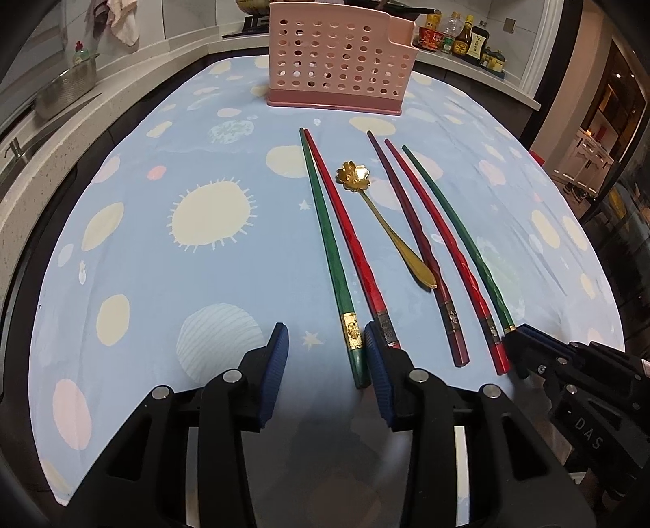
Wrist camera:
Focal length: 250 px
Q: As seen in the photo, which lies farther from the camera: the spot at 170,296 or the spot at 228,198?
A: The spot at 228,198, it's more distant.
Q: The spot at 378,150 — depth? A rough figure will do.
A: It's roughly 22 cm from the lens.
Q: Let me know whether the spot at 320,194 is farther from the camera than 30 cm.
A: No.
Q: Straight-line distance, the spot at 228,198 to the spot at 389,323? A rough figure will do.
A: Best guess: 14 cm.
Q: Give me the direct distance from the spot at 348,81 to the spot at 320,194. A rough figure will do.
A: Roughly 19 cm.
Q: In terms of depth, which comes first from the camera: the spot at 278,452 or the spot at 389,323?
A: The spot at 278,452 is closer.
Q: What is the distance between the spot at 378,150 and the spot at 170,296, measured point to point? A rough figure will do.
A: The distance is about 22 cm.
